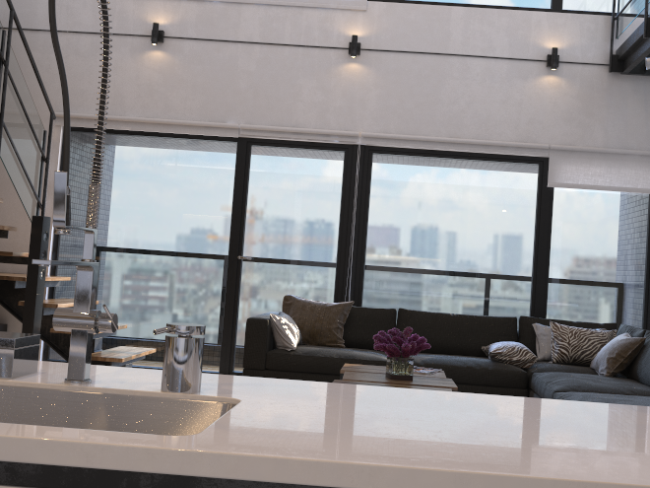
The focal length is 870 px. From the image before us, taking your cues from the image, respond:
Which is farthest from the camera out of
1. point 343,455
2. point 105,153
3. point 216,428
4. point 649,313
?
point 105,153

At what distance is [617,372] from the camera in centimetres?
584

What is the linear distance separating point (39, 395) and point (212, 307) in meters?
5.90

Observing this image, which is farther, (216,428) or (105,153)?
(105,153)

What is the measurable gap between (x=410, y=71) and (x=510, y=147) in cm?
108

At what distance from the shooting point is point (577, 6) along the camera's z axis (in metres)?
7.41

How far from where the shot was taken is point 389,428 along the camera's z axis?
4.83 ft

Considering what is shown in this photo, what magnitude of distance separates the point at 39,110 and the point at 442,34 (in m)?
3.56

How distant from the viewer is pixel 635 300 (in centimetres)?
730

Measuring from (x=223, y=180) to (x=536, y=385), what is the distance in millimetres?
3317

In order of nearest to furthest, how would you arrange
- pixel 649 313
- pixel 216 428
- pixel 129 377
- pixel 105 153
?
1. pixel 216 428
2. pixel 129 377
3. pixel 649 313
4. pixel 105 153

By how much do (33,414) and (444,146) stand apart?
5998 mm

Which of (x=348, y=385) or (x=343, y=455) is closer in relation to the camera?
(x=343, y=455)

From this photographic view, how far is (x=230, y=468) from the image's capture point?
1207mm

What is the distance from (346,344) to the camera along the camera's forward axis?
689 centimetres

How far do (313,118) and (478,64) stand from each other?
149cm

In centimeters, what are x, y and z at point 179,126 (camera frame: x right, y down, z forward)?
(-125, -101, 762)

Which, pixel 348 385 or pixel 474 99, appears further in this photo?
pixel 474 99

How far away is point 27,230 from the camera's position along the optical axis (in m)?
7.73

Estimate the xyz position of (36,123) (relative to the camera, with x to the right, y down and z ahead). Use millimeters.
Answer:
(-2131, -894, 6616)

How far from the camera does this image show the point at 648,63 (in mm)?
5910

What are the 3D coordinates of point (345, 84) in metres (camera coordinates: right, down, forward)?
(0.18, -1.38, 7.51)

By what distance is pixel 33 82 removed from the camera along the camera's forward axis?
777 cm
